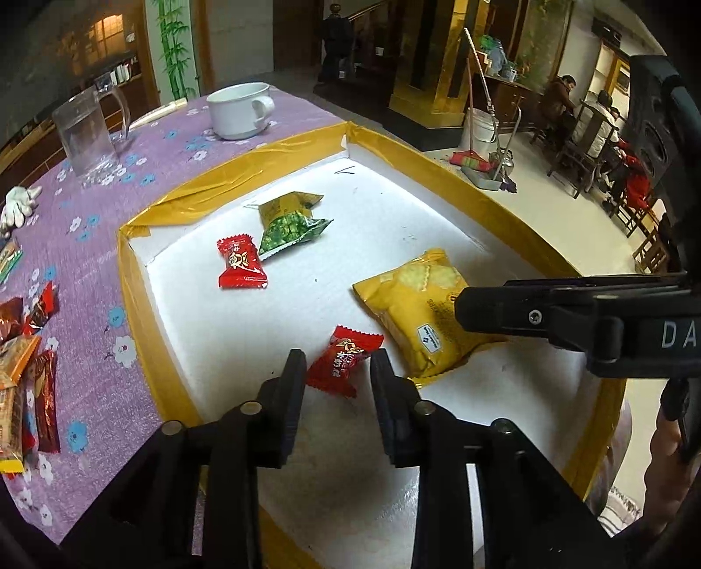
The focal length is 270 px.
[request] Depth of the surface at (439, 242) from the viewer?
[reply] 7.7 in.
[request] Can you see whether the surface at (253, 117) or the red candy at (344, 359) is farther from the camera?
[reply] The surface at (253, 117).
[request] How far is the surface at (428, 147) from me, looking through this camera?
[reply] 69.9 in.
[request] What's the distance from my viewpoint to the green snack packet at (289, 226)?
[reply] 6.9 in.
[request] Measure how far the white tray at (197, 307) and the surface at (226, 321) are from each other.
[reply] 1.0 in.
[request] In terms of depth, which comes first from the camera: the surface at (300, 465) or the white tray at (197, 307)?
[reply] The surface at (300, 465).
